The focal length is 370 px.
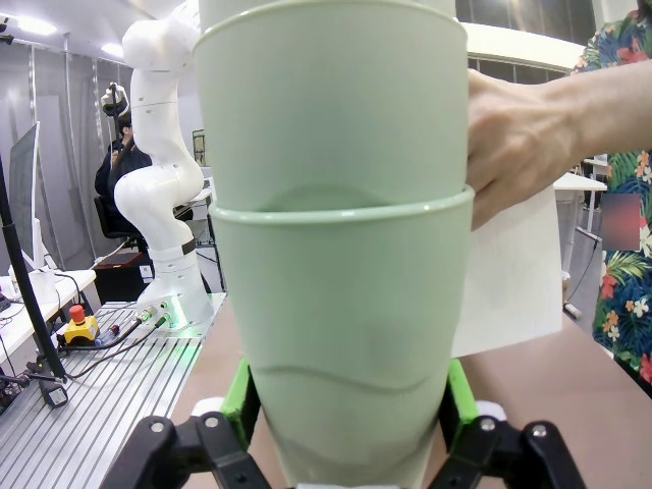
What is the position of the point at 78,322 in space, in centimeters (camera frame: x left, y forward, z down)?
(63.2, 77.5, 16.5)

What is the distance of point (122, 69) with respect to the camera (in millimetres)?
4097

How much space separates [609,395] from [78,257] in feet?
14.019

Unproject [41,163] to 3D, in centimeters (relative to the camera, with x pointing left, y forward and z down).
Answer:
(272.5, 265.5, -90.4)

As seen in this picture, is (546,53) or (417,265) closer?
(417,265)

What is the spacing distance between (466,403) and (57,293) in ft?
3.445

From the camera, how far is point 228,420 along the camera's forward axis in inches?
3.65

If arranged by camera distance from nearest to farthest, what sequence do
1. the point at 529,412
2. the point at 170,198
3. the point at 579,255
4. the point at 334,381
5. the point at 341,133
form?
the point at 341,133, the point at 334,381, the point at 529,412, the point at 170,198, the point at 579,255

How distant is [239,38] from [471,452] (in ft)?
0.355

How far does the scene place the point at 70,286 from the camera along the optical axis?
88.6 cm

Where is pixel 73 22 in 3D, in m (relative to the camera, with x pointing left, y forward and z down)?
(2.546, 2.488, -2.373)

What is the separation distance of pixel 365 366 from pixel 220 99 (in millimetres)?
69

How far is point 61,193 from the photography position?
302.4 cm

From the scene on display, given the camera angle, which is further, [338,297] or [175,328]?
[175,328]

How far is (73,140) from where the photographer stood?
3206mm

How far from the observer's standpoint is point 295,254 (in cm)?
7.3

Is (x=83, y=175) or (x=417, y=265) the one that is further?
(x=83, y=175)

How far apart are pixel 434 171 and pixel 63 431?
0.758m

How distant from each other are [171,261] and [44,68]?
3.513m

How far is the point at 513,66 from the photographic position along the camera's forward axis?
5.396 meters

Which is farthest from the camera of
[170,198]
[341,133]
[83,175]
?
[83,175]

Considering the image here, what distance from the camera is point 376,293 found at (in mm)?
76

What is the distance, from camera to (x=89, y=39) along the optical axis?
297.4 cm
